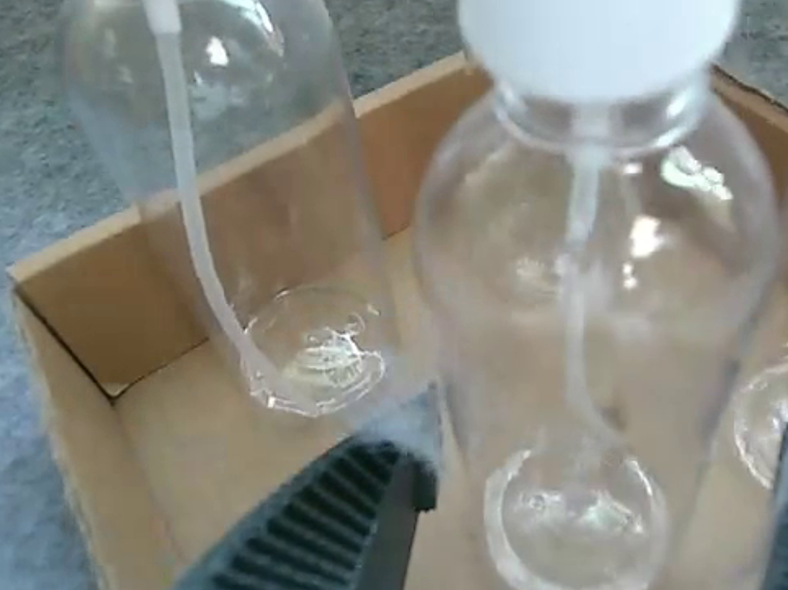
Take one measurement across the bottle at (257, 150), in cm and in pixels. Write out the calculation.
Actual size ≈ 4.1 cm
Opposite edges: (120, 185), (355, 126)
Size in the image = √((355 - 120)² + (185 - 126)²) = 242 px
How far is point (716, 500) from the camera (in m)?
0.15
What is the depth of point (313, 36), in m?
0.12
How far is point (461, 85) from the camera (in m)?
0.18
